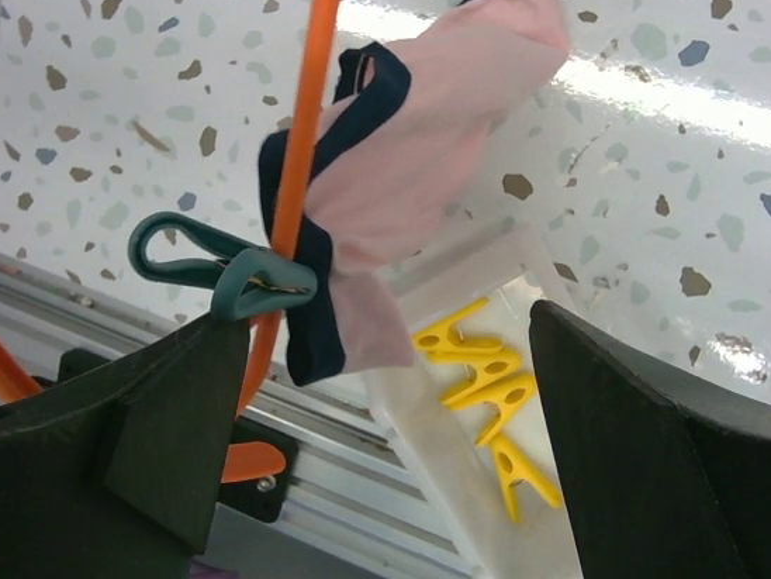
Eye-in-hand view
[request] If the image were rotated a full 360 degrees, which side would the yellow clip at <512, 465> be on, left or right?
[reply] right
[request] To spot the yellow clip at <512, 465> near the beginning of an edge-to-edge sweep of the photo, should the sweep begin at the right or left edge?
[reply] right
[request] If the camera moved only as far as the yellow clip at <512, 465> is away, would it still fall short of the teal clip at <252, 282>?
[reply] no
[request] In the OpenGL convention, where the camera looks down the negative z axis, which object has the more negative z value, the yellow clip at <512, 465> or the teal clip at <252, 282>?
[reply] the yellow clip
